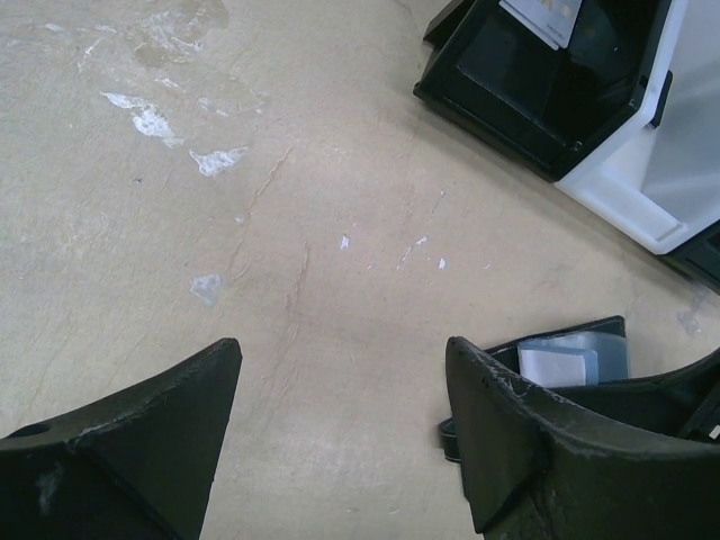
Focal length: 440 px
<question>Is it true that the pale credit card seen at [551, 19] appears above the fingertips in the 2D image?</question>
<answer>yes</answer>
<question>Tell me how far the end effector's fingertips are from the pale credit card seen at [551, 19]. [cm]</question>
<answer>approximately 31.6 cm</answer>
